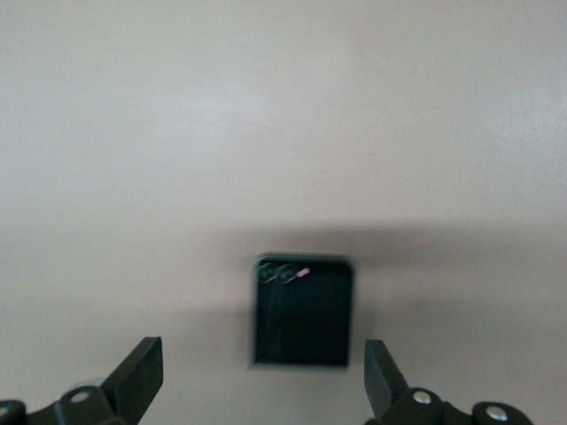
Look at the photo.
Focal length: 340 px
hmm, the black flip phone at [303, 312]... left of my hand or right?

right

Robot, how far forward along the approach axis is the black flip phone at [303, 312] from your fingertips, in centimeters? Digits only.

9.0

